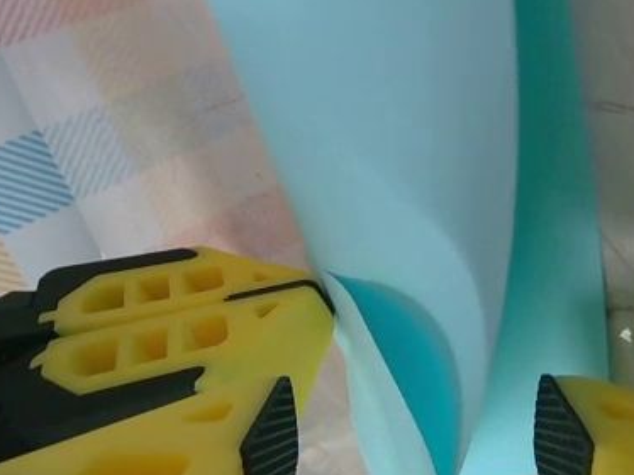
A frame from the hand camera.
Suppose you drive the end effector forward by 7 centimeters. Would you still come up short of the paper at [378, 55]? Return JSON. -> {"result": false}
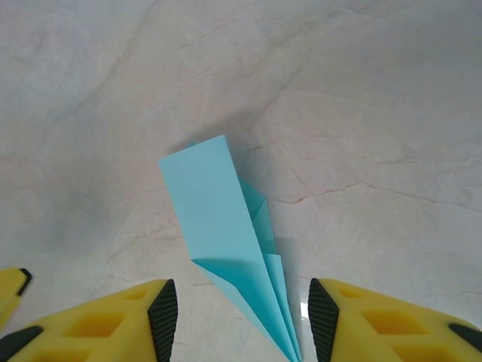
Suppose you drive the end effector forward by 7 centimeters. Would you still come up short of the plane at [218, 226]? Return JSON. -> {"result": true}
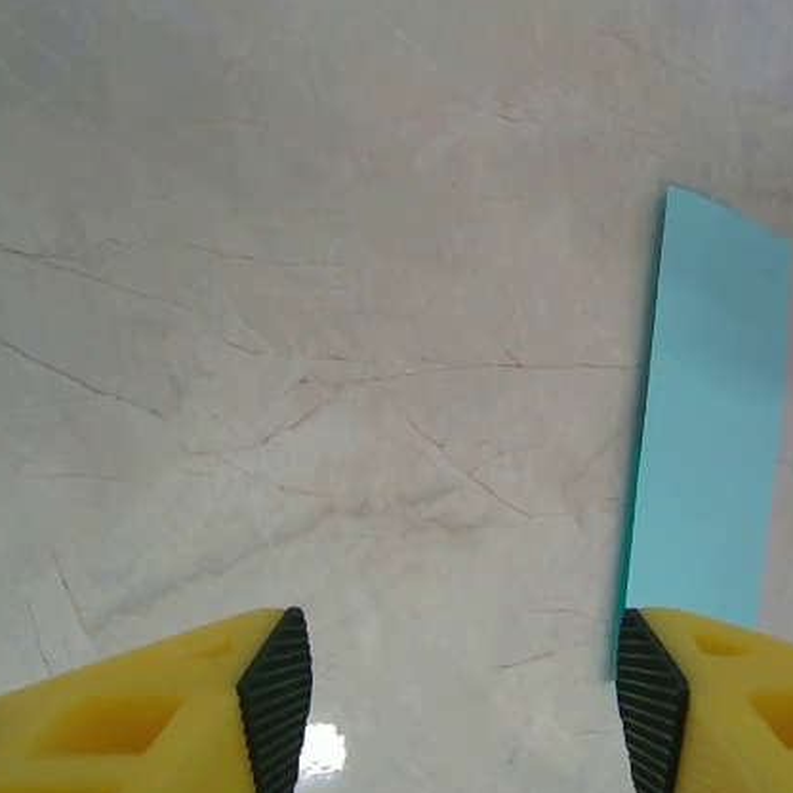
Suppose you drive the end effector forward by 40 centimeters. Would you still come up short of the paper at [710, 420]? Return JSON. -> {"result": false}
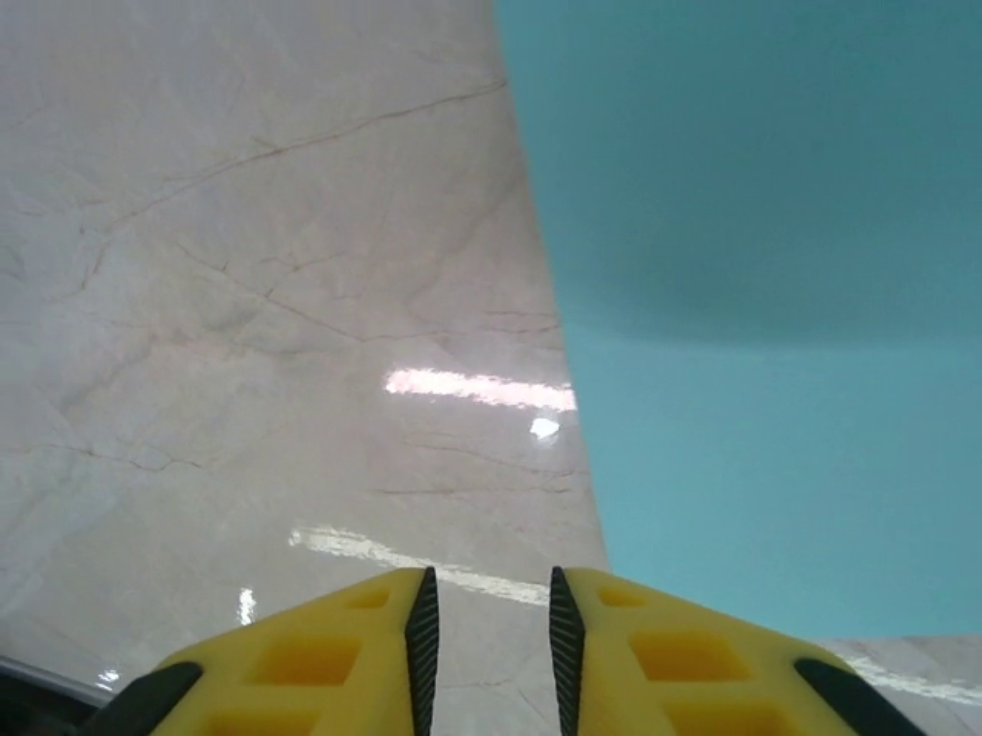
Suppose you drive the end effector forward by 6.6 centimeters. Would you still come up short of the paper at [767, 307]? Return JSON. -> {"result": false}
